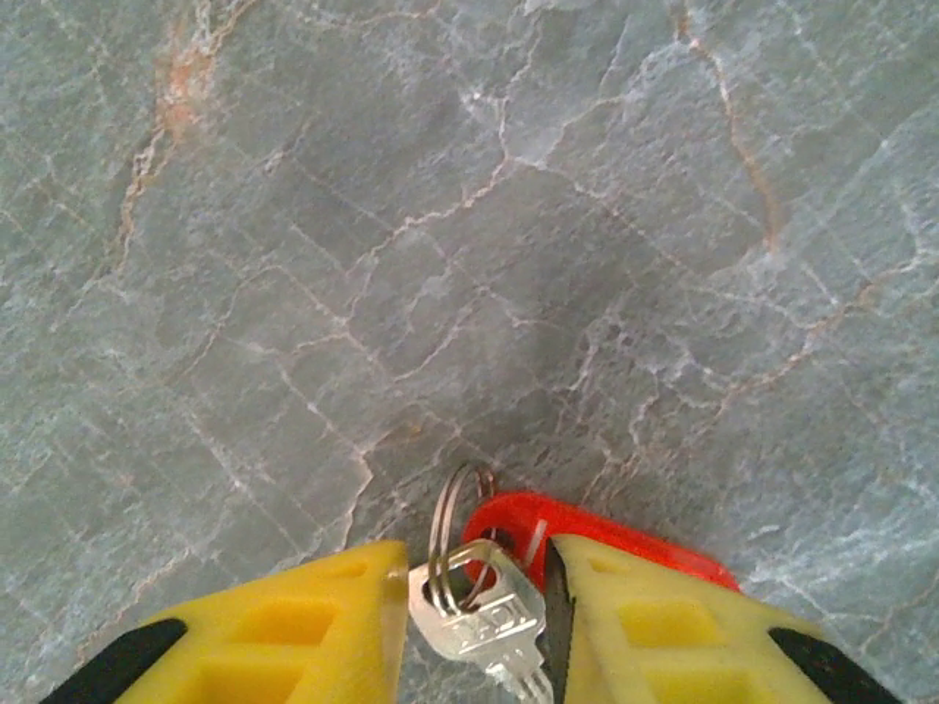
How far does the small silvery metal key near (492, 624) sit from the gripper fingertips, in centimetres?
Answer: about 1.2cm
